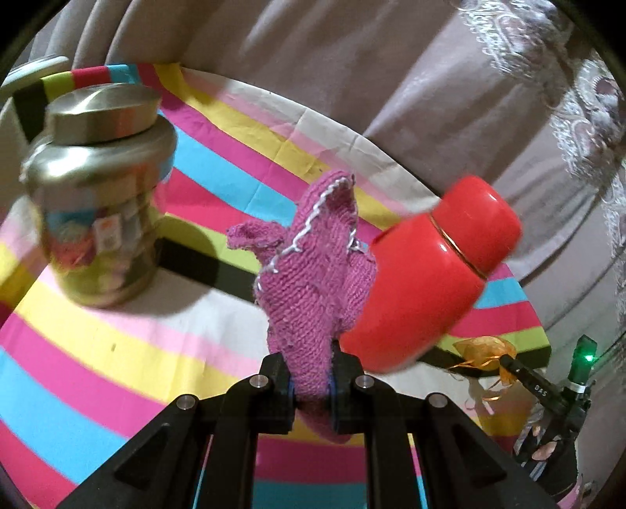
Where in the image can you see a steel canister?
(98, 196)

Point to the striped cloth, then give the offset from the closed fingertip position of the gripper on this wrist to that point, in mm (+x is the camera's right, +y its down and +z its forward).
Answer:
(117,352), offset (-168, 41, 22)

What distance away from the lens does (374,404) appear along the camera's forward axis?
63mm

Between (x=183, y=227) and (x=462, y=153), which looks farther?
(x=462, y=153)

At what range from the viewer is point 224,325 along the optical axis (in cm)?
23.1

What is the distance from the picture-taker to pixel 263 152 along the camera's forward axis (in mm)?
397

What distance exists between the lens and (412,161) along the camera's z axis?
0.41m

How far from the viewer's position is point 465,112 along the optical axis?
1.025 ft

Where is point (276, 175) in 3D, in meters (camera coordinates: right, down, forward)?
(-0.060, -0.167, 0.414)

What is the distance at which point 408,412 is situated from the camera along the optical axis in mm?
63

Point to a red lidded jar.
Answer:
(427,282)

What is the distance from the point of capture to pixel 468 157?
1.247ft

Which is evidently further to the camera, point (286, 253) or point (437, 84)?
point (437, 84)

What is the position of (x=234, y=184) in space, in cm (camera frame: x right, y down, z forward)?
(-12.7, -14.0, 37.7)

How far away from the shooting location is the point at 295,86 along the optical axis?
0.34m

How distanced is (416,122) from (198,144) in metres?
0.39

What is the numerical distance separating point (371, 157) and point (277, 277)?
1.368 ft

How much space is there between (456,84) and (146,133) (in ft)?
1.56

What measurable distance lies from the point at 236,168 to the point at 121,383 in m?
0.36

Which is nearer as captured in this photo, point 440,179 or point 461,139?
point 461,139
